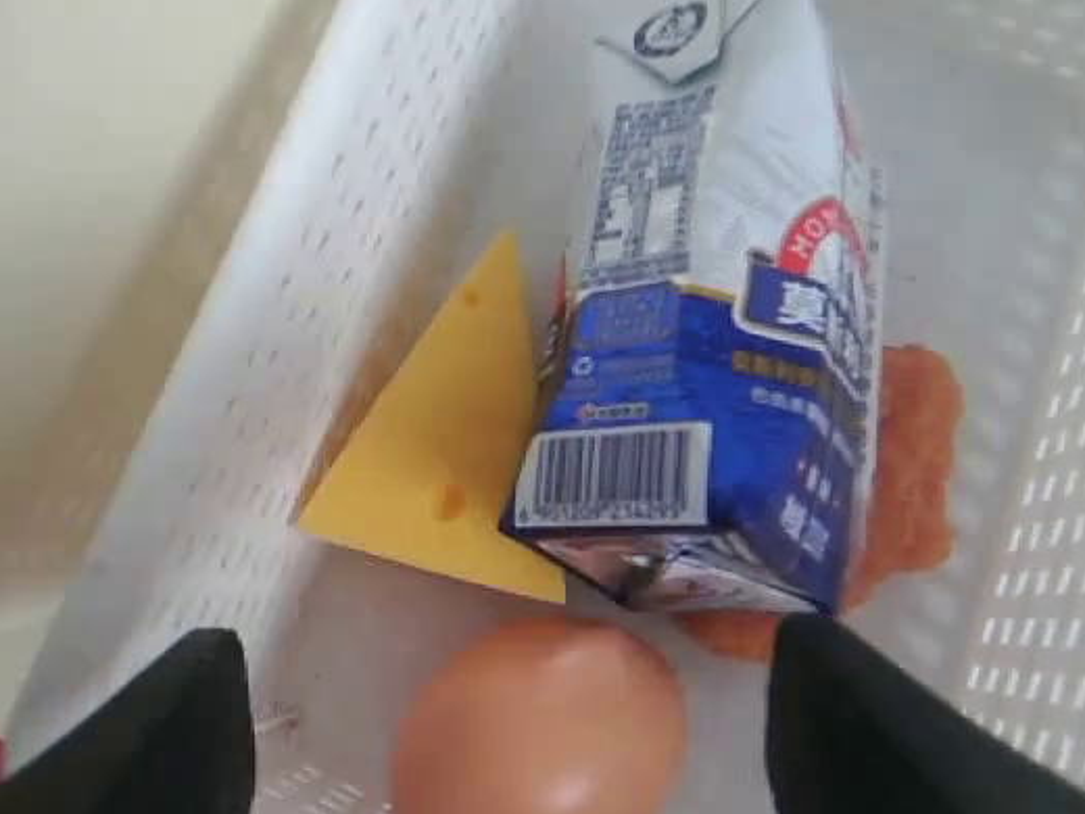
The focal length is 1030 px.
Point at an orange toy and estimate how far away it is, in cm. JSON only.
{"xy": [906, 474], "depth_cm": 19.2}
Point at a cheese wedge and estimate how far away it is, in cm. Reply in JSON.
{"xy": [447, 439], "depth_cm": 18.7}
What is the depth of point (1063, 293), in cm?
21.7
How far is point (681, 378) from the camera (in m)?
0.153
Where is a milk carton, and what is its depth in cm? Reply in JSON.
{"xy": [716, 305], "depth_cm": 15.6}
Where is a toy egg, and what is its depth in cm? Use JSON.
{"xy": [541, 756], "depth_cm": 16.8}
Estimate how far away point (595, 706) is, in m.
0.172
